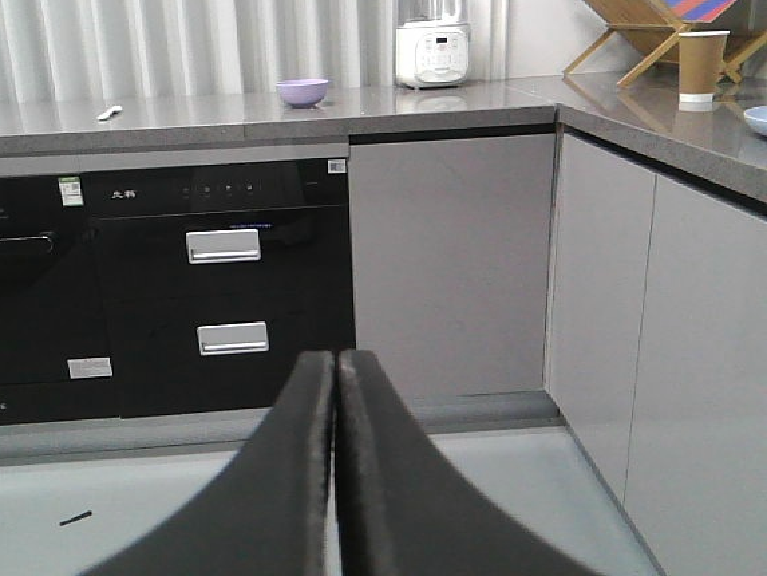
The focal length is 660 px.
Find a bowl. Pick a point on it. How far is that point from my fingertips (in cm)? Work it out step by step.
Where the fingertips would meet: at (338, 398), depth ≈ 12.0 cm
Bowl: at (301, 93), depth ≈ 156.8 cm
Ahead = object depth - fingertip depth = 156.8 - 12.0 = 144.8 cm
Right of the fingertips ≈ -8.6 cm
Down from the fingertips ≈ -36.1 cm
Distance = sqrt(ahead^2 + right^2 + down^2) = sqrt(144.8^2 + (-8.6)^2 + (-36.1)^2) = 149.5 cm
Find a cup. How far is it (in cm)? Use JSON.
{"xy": [700, 67], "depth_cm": 128.2}
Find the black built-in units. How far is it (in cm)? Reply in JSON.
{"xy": [220, 281], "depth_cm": 154.2}
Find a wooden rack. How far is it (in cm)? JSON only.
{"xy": [627, 7], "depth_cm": 165.7}
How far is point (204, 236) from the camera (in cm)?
150.4
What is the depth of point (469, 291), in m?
1.575
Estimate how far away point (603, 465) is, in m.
1.326
